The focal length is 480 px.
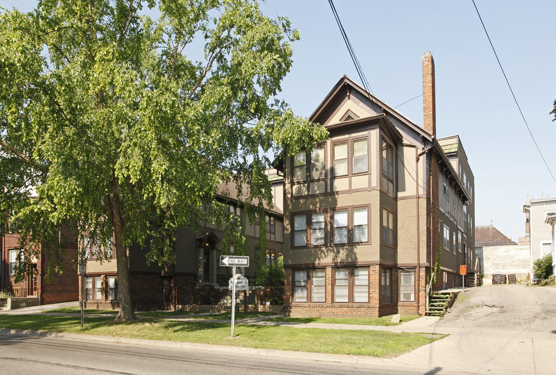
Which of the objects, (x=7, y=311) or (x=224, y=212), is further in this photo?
(x=7, y=311)

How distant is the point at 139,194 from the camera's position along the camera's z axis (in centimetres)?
1806

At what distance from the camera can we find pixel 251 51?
18.3m

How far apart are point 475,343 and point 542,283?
70.5 feet

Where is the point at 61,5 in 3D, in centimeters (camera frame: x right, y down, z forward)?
(-768, -644, 1708)

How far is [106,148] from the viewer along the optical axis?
15805 millimetres

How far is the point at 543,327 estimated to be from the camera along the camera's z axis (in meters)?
16.9

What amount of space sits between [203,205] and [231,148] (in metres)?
13.8

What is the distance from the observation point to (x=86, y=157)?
15312 mm

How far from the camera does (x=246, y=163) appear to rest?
20484 millimetres

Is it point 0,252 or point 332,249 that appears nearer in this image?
point 332,249

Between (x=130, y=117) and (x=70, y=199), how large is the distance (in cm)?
320

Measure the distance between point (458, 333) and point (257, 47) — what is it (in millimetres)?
12460

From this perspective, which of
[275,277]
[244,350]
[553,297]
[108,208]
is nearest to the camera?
[244,350]

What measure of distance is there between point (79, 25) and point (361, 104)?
13.3 metres

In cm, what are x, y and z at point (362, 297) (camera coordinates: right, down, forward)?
(372, 482, 2120)

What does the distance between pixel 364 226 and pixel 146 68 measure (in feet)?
37.1

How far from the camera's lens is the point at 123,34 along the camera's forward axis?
19.0m

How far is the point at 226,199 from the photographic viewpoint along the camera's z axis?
2194cm

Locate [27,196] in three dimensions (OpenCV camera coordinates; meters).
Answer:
(-9.48, 0.35, 18.28)

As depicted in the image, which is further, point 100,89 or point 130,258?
point 130,258

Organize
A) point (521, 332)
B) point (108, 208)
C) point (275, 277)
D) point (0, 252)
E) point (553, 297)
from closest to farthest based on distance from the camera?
point (521, 332) → point (108, 208) → point (553, 297) → point (275, 277) → point (0, 252)

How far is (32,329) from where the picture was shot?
1873 cm
